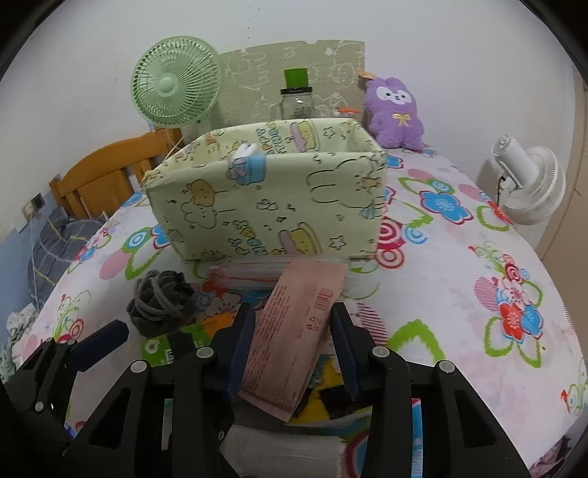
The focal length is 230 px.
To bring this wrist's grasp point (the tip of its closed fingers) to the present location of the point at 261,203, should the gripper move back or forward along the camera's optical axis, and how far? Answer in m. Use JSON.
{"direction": "forward", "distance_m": 0.035}

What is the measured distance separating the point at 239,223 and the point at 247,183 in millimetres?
38

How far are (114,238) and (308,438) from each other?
373mm

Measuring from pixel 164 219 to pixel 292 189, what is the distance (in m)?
0.12

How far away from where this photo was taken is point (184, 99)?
1.109 feet

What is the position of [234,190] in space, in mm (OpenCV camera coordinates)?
(-42, -45, 158)

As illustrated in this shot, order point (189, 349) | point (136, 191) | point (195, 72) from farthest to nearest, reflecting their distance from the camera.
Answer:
1. point (136, 191)
2. point (195, 72)
3. point (189, 349)

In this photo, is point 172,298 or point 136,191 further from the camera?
point 136,191

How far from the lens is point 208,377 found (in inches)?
2.65

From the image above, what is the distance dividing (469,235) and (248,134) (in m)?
0.30

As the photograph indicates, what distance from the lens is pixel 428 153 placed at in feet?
1.39

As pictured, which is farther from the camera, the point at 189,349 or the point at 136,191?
the point at 136,191

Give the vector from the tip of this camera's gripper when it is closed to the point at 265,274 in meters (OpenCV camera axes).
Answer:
(-0.020, -0.020, 0.034)

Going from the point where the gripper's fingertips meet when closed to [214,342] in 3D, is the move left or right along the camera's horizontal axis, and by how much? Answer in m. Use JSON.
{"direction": "left", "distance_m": 0.033}

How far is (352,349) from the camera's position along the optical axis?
0.08m

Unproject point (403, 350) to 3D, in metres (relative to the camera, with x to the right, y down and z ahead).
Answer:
(0.076, 0.067, 0.131)

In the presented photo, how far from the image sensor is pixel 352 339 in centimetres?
8.7

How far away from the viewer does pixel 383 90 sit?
1.350 ft

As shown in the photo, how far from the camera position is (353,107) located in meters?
0.52

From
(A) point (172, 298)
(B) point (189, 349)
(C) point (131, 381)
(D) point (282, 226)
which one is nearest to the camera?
(C) point (131, 381)

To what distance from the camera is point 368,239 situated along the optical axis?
177mm

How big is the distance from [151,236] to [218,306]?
6.99 inches

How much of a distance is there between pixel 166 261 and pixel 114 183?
782 mm

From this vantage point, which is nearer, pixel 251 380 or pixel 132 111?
pixel 251 380

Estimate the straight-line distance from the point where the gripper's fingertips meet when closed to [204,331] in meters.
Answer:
0.06

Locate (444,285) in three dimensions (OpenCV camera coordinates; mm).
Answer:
(132, 29, 164)

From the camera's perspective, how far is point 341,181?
0.478 feet
